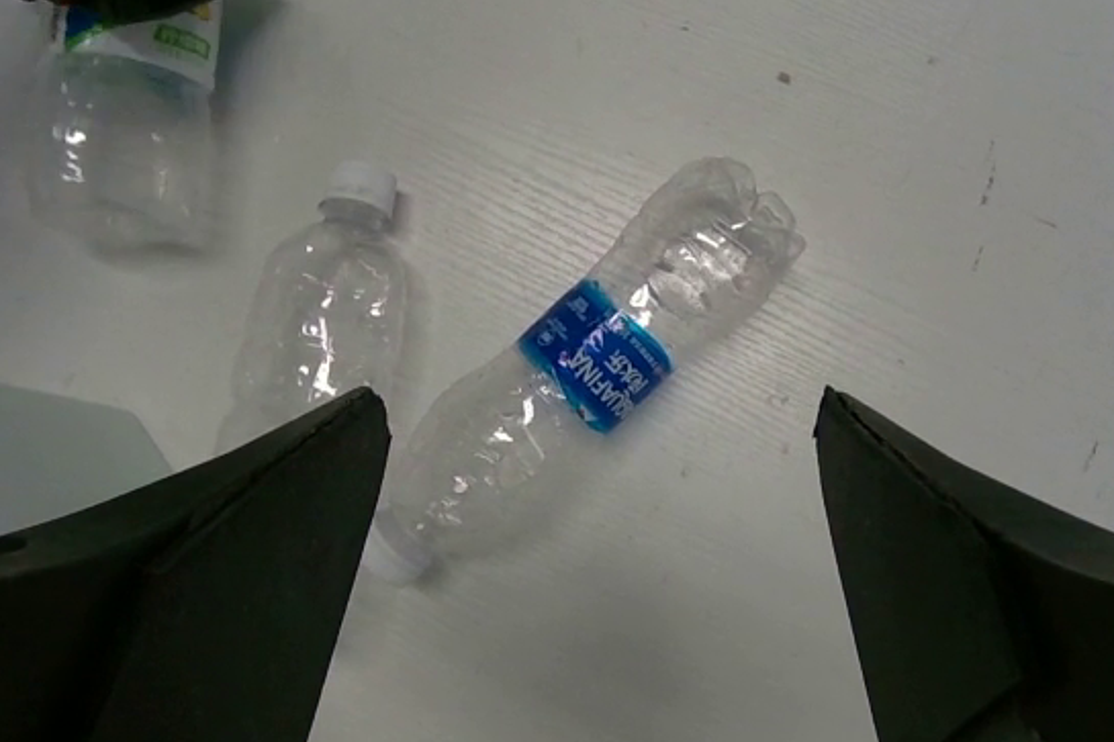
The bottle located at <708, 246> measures 52 millimeters across.
